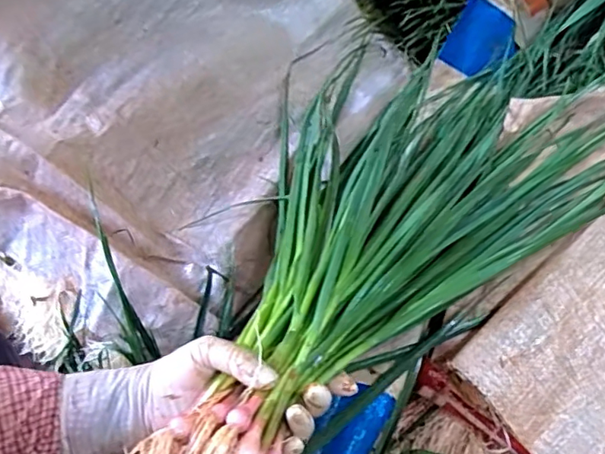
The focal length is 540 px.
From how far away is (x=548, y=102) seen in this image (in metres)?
0.58

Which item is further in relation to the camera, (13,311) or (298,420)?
(13,311)

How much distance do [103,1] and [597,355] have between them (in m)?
0.63

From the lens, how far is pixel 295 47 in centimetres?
75.4

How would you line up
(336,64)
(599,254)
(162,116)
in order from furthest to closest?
(336,64), (162,116), (599,254)

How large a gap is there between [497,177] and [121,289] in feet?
1.29

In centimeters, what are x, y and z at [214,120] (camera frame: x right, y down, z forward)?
(-9.8, -11.7, 65.8)

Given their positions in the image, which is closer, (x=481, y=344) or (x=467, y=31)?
(x=481, y=344)

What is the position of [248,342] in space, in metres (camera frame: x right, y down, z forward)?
(-0.039, 0.087, 0.397)

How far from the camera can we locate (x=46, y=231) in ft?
1.92

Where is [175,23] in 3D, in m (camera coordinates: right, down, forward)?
(-0.146, -0.233, 0.695)

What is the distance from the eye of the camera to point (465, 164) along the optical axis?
51.8 centimetres

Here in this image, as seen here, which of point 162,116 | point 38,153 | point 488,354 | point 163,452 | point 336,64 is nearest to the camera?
point 163,452

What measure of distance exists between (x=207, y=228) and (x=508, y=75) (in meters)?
0.39

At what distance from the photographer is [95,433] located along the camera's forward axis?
36.9cm

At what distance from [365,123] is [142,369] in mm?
425

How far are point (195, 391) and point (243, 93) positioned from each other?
421 mm

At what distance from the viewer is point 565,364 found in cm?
42.6

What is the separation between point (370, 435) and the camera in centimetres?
41.4

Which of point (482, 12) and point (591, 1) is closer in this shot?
point (482, 12)

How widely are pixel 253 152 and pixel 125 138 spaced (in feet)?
0.46

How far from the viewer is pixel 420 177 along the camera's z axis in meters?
0.51

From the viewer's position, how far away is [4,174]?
576 mm
